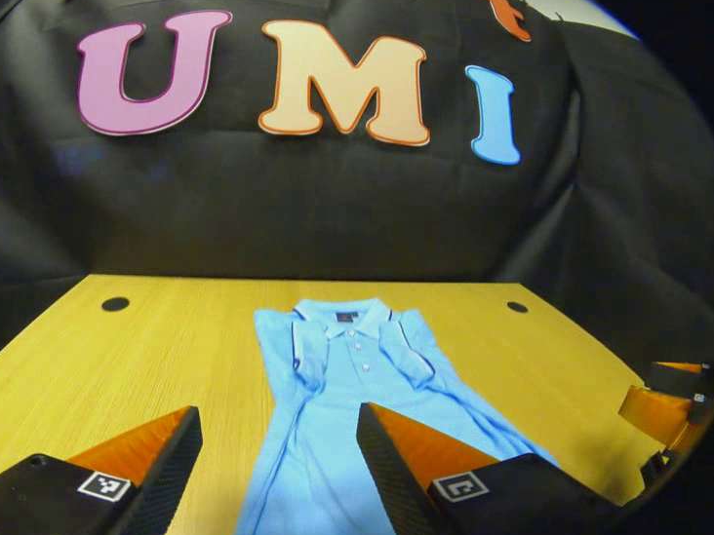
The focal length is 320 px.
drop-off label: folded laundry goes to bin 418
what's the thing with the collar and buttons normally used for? wearing on the upper body
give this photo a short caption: robot gripper over a laid-out blue shirt
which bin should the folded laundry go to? bin 418
For my depth test, please say which of the point at [530, 170] and the blue polo shirt located at [334, 471] is the farther object. the point at [530, 170]
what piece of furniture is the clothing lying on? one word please table
Find the depth of the point at [299, 511]. approximately 17.7 cm
